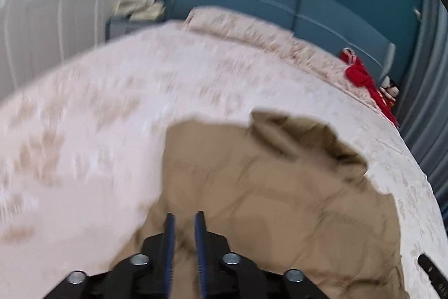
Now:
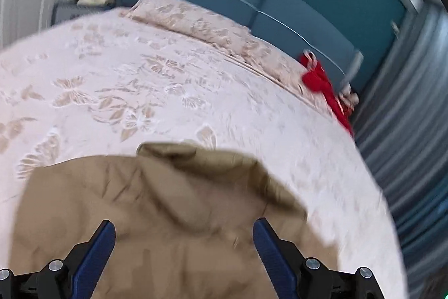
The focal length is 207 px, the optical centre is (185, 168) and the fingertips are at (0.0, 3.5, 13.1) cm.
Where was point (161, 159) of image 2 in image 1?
[266, 122]
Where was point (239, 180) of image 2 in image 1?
[316, 141]
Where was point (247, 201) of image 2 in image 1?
[323, 157]
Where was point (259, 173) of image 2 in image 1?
[330, 134]
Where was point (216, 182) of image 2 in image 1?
[302, 143]
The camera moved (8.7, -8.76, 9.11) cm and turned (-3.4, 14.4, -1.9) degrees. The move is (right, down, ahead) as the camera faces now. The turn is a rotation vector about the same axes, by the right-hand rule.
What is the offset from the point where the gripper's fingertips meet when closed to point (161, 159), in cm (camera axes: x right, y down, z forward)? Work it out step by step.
Match in image 1: (266, 122)
Lens distortion: too large to triangulate
Depth ~ 25.7 cm
Right of the camera = (x - centre x) * depth / focal length = (161 - 185) * 25.7 / 207 = -3.0 cm
Down from the camera = (y - centre y) * depth / focal length = (159 - 168) * 25.7 / 207 = -1.1 cm
Offset = (right, down, depth) - fingertips = (-3.0, -1.1, 25.7) - (0.0, 3.5, 13.1) = (-3.0, -4.6, 12.6) cm
Between the fingers? no
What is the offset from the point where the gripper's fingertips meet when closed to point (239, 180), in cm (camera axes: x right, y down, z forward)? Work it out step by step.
Match in image 1: (316, 141)
Lens distortion: too large to triangulate
Depth ~ 31.0 cm
Right of the camera ~ 8.3 cm
Down from the camera ~ 1.8 cm
Offset = (right, down, depth) - fingertips = (8.3, 1.8, 31.0) - (0.0, 3.5, 13.1) = (8.3, -1.7, 17.9) cm
Between the fingers? no
